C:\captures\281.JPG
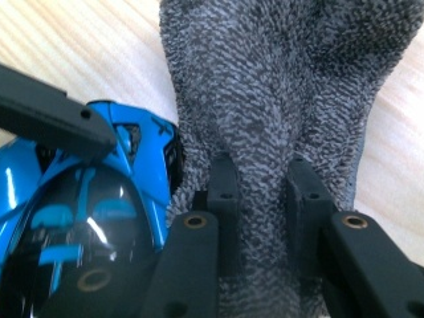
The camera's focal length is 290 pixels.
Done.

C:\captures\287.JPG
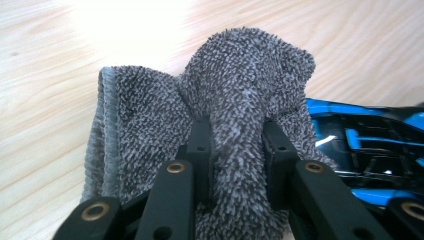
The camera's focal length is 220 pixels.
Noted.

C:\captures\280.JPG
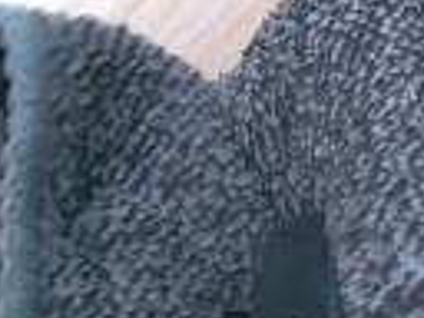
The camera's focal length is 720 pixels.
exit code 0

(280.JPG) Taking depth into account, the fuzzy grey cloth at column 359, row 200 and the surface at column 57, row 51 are 5 centimeters apart.
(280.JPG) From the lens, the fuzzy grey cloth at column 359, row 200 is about 8 centimeters away.
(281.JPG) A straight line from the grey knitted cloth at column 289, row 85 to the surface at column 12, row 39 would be 15 centimeters long.
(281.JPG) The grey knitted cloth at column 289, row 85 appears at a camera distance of 9 centimeters.
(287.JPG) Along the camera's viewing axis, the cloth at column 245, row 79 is 8 centimeters out.
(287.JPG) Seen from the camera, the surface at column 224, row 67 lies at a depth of 9 centimeters.
